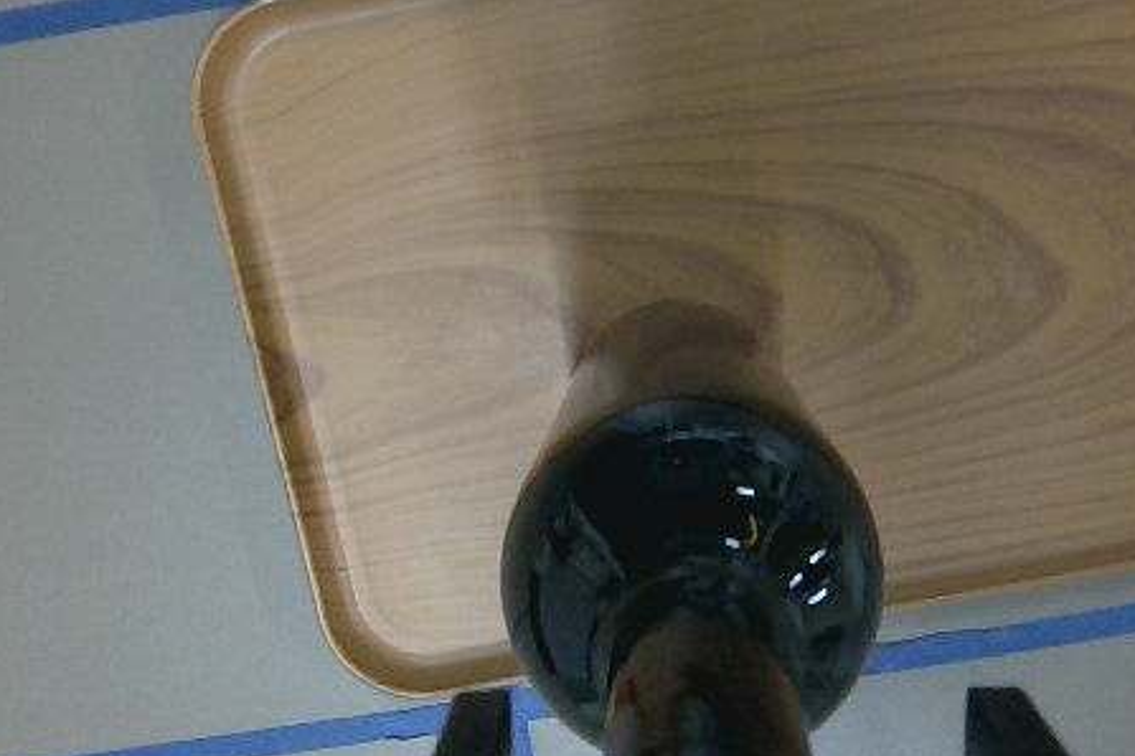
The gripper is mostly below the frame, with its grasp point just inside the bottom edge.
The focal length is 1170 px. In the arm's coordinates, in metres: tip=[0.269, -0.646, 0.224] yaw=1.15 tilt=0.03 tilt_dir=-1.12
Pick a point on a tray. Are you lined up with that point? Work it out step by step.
Tray: at (917, 117)
Where the gripper would land: (735, 748)
Offset right in the image ≈ 0.068 m
Offset up in the image ≈ 0.093 m
Image right, in the arm's axes = (cos(yaw), sin(yaw)) = (cos(1.15), sin(1.15)) = (0.408, 0.913)
Image up, in the arm's axes = (-sin(yaw), cos(yaw)) = (-0.913, 0.408)
Move = offset right × image right + offset up × image up = 0.068 × (0.408, 0.913) + 0.093 × (-0.913, 0.408) = (-0.057, 0.100) m
Goal = tip + move = (0.269, -0.646) + (-0.057, 0.100) = (0.212, -0.546) m
Distance to move = √((-0.057)² + 0.100²) = 0.115 m
Lined up (within 0.02 m)? 0.115 ≥ 0.02, so no
